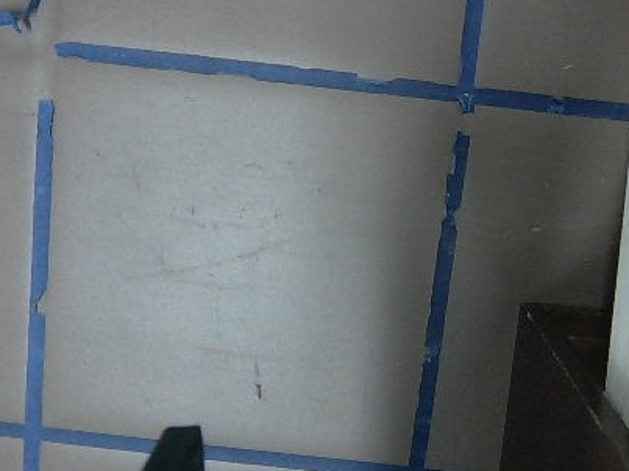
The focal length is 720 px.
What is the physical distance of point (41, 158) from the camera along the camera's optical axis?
17.10 inches

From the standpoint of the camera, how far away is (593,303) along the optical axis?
1.403ft

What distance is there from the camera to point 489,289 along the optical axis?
431 millimetres

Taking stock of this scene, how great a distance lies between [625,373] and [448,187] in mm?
158

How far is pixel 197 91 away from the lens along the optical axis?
41.8 centimetres

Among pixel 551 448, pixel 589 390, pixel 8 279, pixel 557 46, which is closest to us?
pixel 589 390

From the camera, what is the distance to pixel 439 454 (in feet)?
1.50

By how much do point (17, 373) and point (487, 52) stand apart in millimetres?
345

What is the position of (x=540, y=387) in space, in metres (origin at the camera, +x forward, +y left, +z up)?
(0.375, -0.117, -0.079)

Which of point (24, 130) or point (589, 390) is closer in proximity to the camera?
point (589, 390)

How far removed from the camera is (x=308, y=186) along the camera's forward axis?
0.42 meters

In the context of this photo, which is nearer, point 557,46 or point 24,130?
point 557,46

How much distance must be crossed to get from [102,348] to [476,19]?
0.978 feet

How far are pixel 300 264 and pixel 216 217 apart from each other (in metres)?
0.06

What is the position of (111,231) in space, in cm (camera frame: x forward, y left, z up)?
(44.1, 12.0, 0.3)

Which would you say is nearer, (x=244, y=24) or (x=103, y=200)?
(x=244, y=24)

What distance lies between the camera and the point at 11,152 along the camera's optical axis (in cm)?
43.5

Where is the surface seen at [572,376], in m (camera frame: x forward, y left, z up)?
(0.328, -0.117, -0.064)

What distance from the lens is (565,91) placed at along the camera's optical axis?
0.40 metres

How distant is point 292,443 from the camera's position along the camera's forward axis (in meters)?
0.46

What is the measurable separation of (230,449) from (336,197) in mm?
174

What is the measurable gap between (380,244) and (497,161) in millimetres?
84

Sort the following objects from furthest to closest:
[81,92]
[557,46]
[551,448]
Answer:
[81,92] → [557,46] → [551,448]
